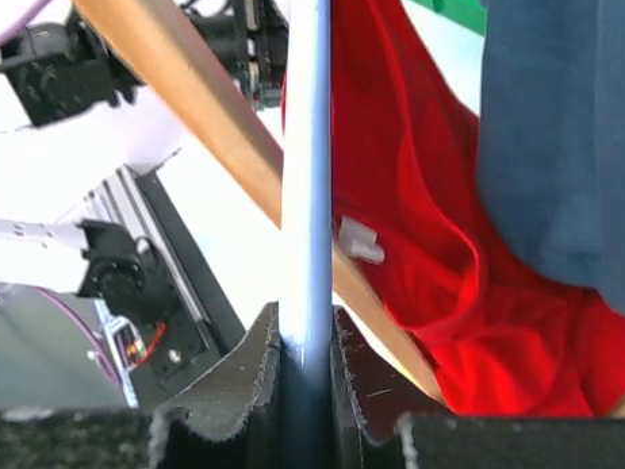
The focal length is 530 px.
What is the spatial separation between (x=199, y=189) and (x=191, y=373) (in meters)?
0.295

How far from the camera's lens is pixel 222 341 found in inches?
24.93

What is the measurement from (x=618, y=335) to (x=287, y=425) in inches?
14.13

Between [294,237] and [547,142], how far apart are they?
20.9 centimetres

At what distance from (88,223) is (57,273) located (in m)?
0.072

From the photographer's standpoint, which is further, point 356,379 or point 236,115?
point 236,115

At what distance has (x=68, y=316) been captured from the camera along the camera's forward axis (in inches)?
30.59

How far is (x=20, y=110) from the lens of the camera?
44.1 cm

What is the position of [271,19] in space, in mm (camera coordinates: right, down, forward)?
(-38, -196, 484)

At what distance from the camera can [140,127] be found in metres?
0.855

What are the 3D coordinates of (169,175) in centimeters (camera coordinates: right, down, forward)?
(-22.8, -9.5, 84.8)

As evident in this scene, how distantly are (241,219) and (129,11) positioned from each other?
0.586 metres

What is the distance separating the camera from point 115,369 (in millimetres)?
678

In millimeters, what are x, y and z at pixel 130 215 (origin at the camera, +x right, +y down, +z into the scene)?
(-284, -29, 826)

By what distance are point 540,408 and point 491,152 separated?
18.8 centimetres

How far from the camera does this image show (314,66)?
15.0 cm

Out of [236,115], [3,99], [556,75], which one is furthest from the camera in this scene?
[3,99]

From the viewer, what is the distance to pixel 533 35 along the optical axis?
0.243 m

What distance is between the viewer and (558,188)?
30.1cm

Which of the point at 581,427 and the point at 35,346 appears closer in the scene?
the point at 581,427

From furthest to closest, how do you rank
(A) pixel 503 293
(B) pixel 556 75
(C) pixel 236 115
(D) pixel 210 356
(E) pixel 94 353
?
(E) pixel 94 353 > (D) pixel 210 356 > (A) pixel 503 293 > (B) pixel 556 75 > (C) pixel 236 115

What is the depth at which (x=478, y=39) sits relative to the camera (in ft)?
2.294

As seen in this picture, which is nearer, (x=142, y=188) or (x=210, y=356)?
(x=210, y=356)
